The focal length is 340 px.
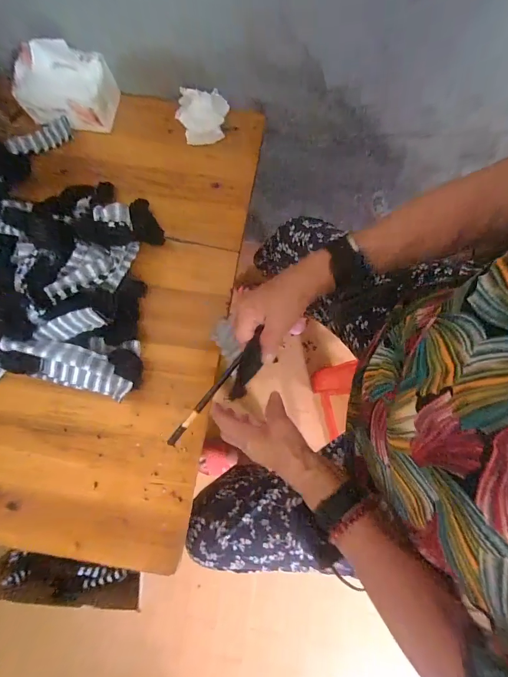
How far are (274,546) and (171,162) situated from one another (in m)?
0.619

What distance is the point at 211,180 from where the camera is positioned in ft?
1.922

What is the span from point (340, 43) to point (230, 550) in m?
0.743

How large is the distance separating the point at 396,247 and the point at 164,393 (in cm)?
37.5

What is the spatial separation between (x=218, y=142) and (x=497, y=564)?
0.658 metres

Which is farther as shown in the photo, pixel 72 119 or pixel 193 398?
pixel 72 119

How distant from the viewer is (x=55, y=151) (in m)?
0.610

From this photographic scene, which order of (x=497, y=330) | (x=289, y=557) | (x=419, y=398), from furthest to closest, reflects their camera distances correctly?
1. (x=289, y=557)
2. (x=419, y=398)
3. (x=497, y=330)

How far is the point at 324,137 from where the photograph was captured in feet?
2.059

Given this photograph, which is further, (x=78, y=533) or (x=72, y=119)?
(x=72, y=119)

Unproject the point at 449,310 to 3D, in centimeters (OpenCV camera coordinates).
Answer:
(17.6, -2.4, 29.0)

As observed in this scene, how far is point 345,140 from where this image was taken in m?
0.618

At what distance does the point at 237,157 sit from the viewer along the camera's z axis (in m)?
0.585

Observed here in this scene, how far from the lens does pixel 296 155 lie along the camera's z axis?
696 mm

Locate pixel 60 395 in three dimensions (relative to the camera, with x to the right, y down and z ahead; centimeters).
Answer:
(-28.2, 8.6, 51.6)

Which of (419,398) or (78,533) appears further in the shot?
(78,533)

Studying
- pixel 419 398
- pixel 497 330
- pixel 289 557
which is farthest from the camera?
pixel 289 557

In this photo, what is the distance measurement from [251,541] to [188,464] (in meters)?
0.137

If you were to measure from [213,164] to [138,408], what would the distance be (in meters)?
0.417

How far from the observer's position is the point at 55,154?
0.609 metres

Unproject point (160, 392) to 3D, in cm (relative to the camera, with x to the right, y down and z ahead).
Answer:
(-13.9, 8.2, 51.4)

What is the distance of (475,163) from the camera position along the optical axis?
0.614 meters

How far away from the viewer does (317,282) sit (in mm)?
363
